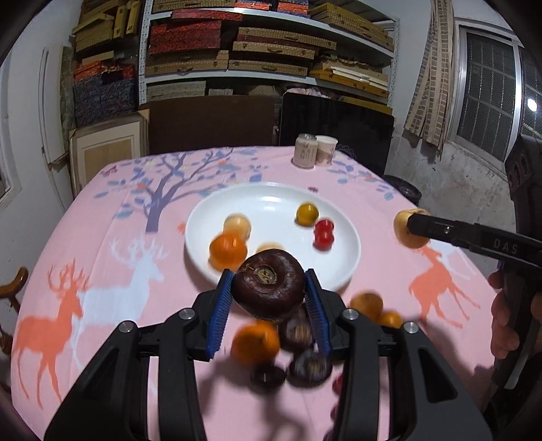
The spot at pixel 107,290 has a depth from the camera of 8.0 inches.
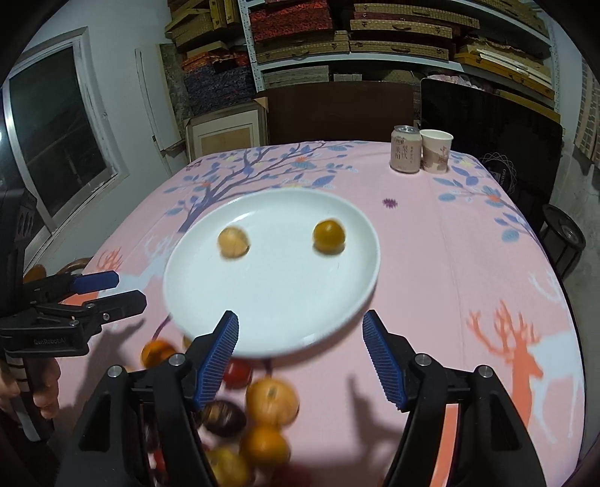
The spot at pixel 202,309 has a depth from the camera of 9.4 inches.
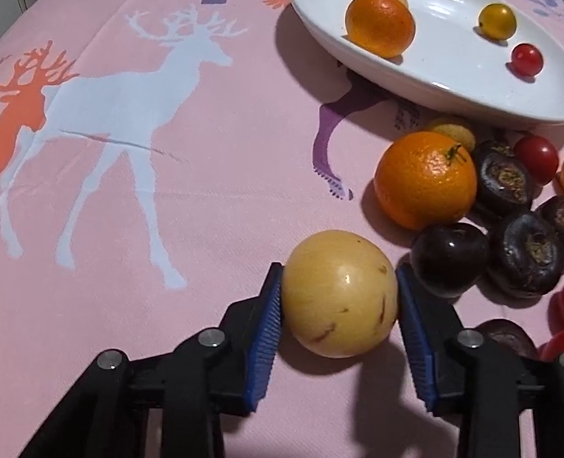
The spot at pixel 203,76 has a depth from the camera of 7.9 inches.
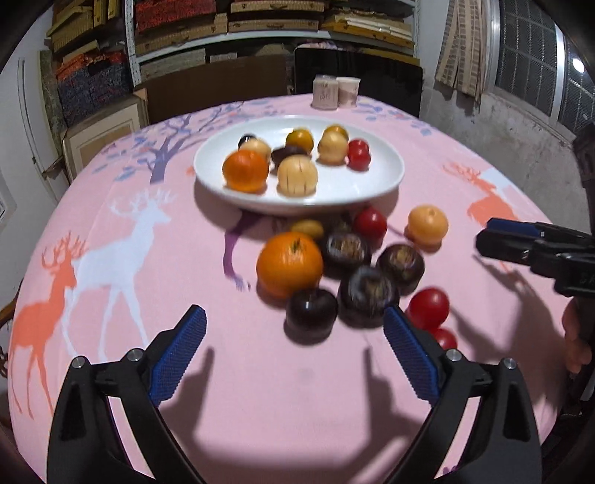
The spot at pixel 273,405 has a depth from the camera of 4.4 inches.
